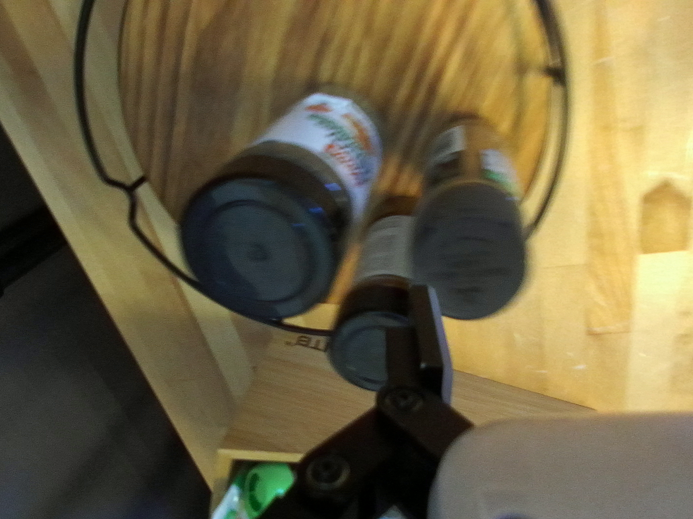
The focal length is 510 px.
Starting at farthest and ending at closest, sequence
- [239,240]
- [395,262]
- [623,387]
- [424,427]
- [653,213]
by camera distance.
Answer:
[623,387], [653,213], [395,262], [239,240], [424,427]

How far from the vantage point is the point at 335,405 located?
0.326 m

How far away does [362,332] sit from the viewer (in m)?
0.200

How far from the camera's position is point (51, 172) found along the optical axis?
34.9 cm

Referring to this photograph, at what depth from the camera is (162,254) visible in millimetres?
362

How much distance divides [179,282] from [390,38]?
23.4cm

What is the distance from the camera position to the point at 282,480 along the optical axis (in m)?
0.290

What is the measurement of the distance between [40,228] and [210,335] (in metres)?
0.272

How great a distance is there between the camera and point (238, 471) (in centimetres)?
30.5

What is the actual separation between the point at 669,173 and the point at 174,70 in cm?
27.4

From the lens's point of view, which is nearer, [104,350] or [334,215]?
[334,215]

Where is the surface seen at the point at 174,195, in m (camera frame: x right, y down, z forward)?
(-0.103, -0.038, 0.310)

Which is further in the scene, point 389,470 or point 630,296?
point 630,296

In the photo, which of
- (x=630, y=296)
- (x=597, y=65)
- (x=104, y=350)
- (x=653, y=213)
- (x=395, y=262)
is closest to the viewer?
(x=395, y=262)

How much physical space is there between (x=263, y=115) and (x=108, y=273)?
196 mm

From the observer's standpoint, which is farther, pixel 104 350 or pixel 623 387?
pixel 104 350

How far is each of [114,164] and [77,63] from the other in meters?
0.070

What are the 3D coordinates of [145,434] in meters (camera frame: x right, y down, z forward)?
(-0.252, 0.220, 0.641)

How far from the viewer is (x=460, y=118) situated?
0.843ft

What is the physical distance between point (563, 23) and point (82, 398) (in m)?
0.575

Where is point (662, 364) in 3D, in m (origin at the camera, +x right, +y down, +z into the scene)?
(0.220, 0.073, 0.341)

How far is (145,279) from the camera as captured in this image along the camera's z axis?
384 mm

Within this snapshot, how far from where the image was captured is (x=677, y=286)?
0.309 metres
